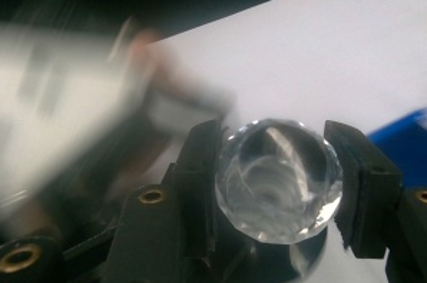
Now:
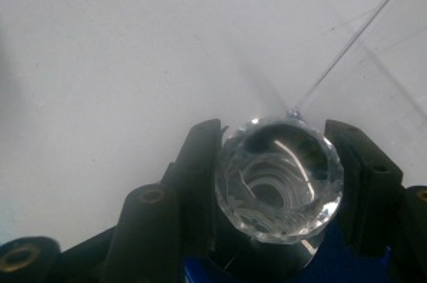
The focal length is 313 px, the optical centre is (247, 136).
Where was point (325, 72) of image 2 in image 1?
[414, 100]
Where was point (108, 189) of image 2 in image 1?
hidden
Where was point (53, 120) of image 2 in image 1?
hidden
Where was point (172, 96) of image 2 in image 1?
[321, 118]
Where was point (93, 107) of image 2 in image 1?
hidden
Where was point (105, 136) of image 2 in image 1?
hidden
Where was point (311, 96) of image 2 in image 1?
[407, 112]
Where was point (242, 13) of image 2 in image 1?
[353, 77]
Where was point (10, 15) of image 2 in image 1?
[225, 90]
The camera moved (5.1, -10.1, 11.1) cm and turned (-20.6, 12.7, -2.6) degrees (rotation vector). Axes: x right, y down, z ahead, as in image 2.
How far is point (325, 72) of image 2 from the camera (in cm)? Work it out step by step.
Same point in image 1: (414, 100)
Lens distortion: small
Without the rotation = (414, 100) rotated by (20.6, -12.7, 2.6) degrees = (349, -9)
Shift in y = -9 − 72 = -81 px
Pixels from centre = -9 − 136 = -145 px
Depth = (focal length × move down − pixels from centre × move ahead) / shift = (313 × (-10.1) − (-145) × 11.1) / (-81) = (-3161.3 − (-1609.5)) / (-81) = -1551.8 / (-81) = 19.2 cm
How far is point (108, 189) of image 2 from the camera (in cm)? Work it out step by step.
Same point in image 1: hidden, so can't triangulate
Estimated depth ≈ 15.3 cm
